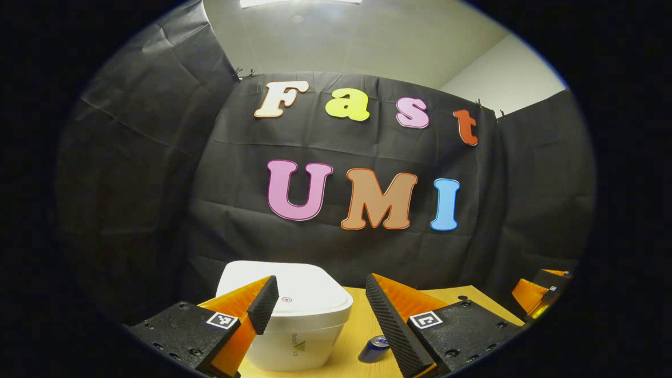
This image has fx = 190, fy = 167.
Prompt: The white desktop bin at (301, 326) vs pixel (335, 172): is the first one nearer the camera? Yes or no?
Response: yes

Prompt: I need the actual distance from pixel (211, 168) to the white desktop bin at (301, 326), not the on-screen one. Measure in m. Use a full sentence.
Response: The estimated distance from the white desktop bin at (301, 326) to pixel (211, 168) is 0.882 m.

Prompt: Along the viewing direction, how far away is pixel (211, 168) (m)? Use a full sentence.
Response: Seen from the camera, pixel (211, 168) lies at a depth of 0.754 m.

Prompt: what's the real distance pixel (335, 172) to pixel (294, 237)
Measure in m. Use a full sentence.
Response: The distance separating pixel (335, 172) and pixel (294, 237) is roughly 0.364 m.

